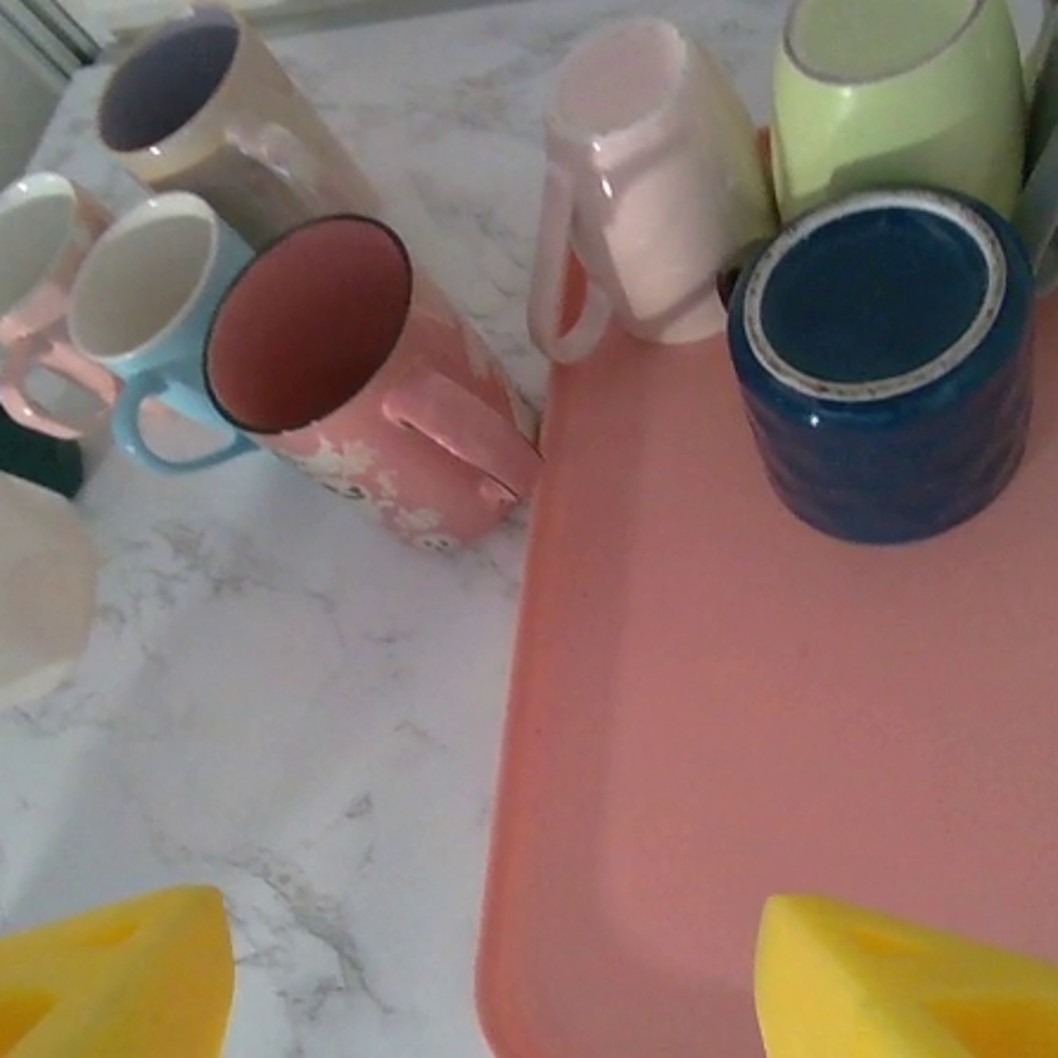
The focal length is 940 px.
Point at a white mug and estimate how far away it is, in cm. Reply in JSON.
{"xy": [655, 195], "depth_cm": 31.8}
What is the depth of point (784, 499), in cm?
33.7
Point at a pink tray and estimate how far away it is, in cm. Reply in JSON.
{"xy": [976, 734], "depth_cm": 29.2}
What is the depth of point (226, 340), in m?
0.342
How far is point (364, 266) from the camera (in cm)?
34.0
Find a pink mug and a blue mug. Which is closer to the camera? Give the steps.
Pink mug: at (342, 361), depth ~ 37.6 cm
Blue mug: at (881, 319), depth ~ 26.1 cm
Comparison: 26.1 < 37.6
Closer to the camera: blue mug
